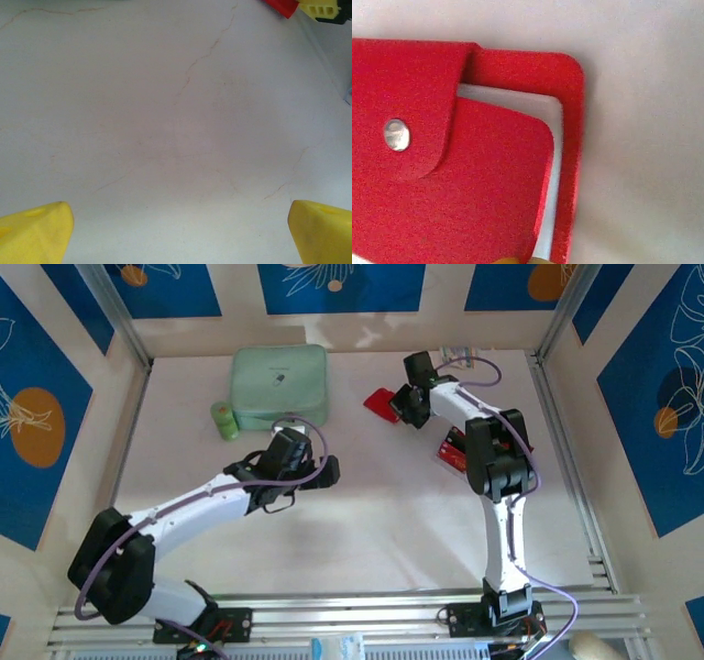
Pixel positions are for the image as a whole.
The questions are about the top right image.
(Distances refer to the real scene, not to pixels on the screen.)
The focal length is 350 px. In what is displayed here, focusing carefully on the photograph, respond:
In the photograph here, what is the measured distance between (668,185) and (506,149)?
0.141 feet

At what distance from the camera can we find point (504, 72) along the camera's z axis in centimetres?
10.1

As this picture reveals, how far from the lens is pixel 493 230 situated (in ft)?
0.34

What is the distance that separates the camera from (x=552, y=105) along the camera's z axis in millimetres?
94

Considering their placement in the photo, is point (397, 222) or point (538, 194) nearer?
point (538, 194)

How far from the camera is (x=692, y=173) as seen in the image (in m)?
0.09

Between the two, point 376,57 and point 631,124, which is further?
point 376,57

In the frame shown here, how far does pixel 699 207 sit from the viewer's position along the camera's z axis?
87mm

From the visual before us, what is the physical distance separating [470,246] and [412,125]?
42 millimetres

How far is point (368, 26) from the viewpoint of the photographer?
0.12m

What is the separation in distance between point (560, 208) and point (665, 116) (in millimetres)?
39

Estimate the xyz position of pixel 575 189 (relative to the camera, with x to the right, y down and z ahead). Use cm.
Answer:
(1.4, 1.6, 9.9)

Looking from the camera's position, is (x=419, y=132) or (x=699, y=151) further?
(x=419, y=132)

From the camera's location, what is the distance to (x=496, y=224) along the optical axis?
10.3 cm

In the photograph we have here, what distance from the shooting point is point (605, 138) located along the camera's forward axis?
0.09 m

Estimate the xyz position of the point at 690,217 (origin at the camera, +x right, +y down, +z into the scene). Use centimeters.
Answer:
(4.1, 2.2, 8.8)

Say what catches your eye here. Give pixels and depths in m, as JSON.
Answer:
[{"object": "pale snap", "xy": [396, 134], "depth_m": 0.112}, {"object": "card holder", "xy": [422, 187], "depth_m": 0.113}]
